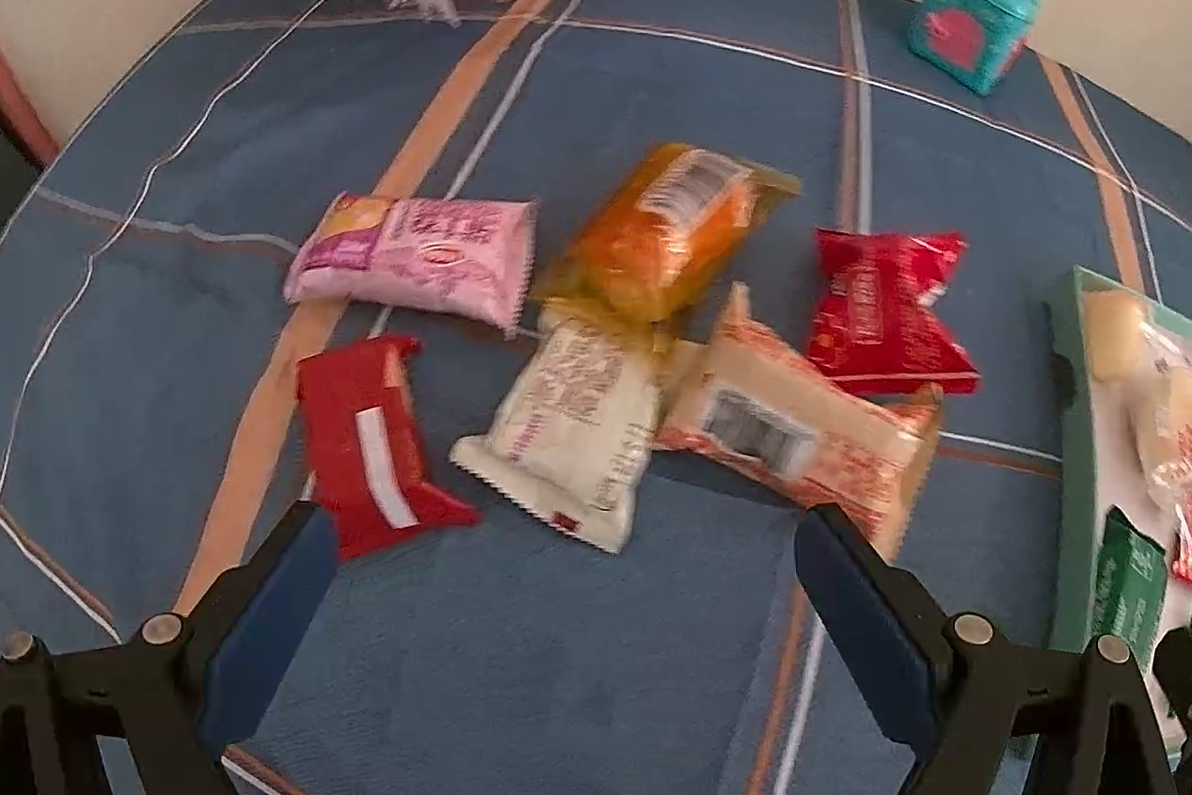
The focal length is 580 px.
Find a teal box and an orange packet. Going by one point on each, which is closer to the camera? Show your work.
Teal box: at (976, 16), depth ≈ 26.3 cm
Orange packet: at (661, 237), depth ≈ 20.4 cm
Comparison: 20.4 < 26.3
Answer: orange packet
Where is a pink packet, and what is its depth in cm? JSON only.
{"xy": [463, 258], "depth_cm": 22.1}
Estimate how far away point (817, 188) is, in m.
0.26
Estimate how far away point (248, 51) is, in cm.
38.1
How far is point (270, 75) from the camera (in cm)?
35.5
